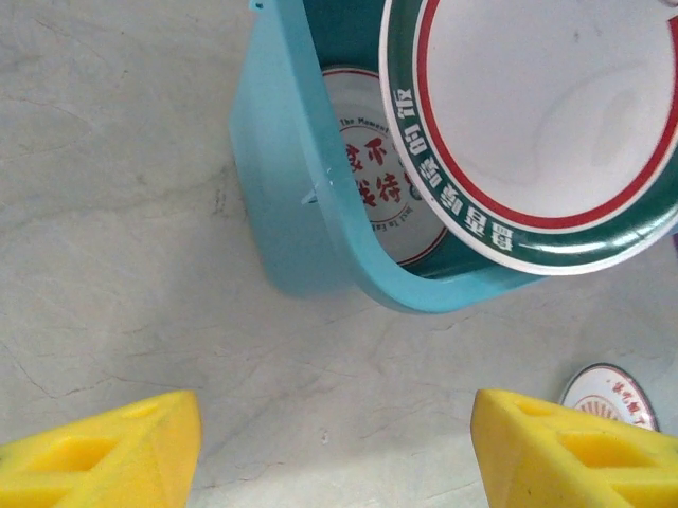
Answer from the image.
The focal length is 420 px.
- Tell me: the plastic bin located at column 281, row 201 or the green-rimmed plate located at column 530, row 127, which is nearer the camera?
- The green-rimmed plate
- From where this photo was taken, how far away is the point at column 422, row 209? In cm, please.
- About 36.5 cm
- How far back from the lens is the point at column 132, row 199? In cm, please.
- About 30.3 cm
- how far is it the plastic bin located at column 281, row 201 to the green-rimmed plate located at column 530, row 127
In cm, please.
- About 14.4 cm
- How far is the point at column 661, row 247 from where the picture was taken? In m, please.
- About 0.592 m
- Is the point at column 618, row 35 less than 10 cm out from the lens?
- No
